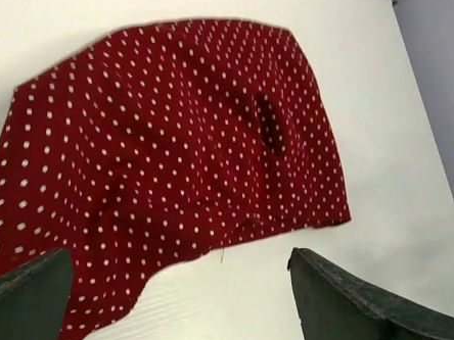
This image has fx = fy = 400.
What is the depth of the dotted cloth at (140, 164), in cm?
30.6
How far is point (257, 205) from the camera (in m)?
0.386
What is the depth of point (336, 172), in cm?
45.1
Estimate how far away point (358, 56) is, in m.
0.583
